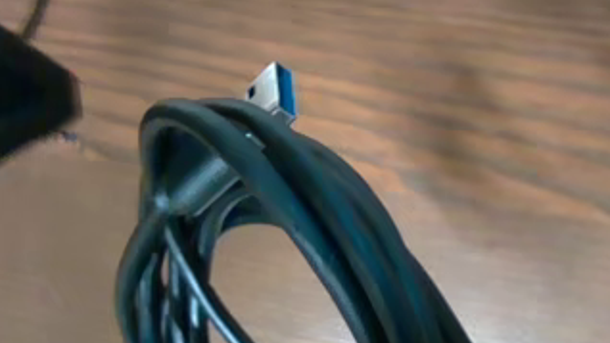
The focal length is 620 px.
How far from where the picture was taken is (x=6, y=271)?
0.377 m

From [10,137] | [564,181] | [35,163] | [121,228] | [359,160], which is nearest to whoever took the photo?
[10,137]

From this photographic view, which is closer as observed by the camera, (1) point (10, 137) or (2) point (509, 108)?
(1) point (10, 137)

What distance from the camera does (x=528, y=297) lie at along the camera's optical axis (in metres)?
0.267

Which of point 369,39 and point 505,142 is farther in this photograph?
point 369,39

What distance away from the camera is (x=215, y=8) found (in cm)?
34.8

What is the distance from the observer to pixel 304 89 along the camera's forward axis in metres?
0.322

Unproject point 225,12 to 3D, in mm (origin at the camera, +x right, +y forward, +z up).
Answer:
(-39, 345, 82)

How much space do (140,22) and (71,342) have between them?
0.583ft

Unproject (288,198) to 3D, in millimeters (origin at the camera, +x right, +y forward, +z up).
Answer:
(-2, 103, -4)

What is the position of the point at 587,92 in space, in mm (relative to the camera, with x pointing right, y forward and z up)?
(128, 269, 36)

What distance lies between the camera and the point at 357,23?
1.036 feet

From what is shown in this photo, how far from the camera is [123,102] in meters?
0.362

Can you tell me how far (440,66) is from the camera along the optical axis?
297 mm

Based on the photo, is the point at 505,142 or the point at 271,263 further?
the point at 271,263

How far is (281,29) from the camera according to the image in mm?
332

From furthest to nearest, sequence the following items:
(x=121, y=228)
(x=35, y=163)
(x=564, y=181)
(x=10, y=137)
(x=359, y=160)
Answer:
(x=35, y=163)
(x=121, y=228)
(x=359, y=160)
(x=564, y=181)
(x=10, y=137)

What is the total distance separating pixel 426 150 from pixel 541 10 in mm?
84

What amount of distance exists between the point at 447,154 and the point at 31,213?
23.6cm

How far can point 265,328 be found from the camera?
0.313 m

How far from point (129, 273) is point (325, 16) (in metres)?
0.211

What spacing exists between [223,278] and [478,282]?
130mm
